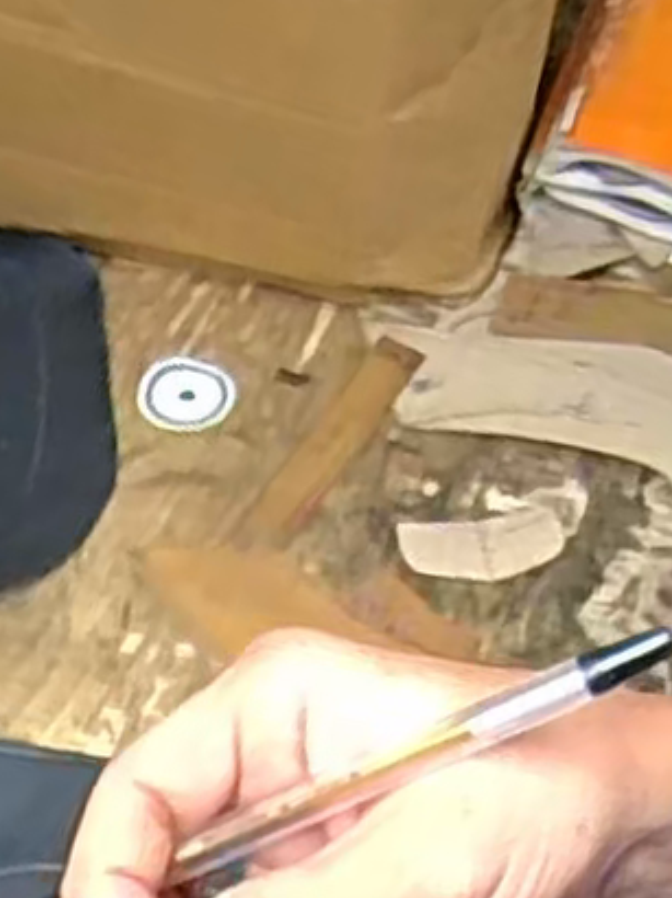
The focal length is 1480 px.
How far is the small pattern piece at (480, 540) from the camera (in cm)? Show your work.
Opposite edges: (400, 557), (567, 537)
True size ≈ 6.8 cm
Size in pixels = √((567 - 400)² + (557 - 537)²) = 168 px
Distance from the camera = focal length · true size / size in pixels = 1480 · 6.8 / 168 = 59.9 cm
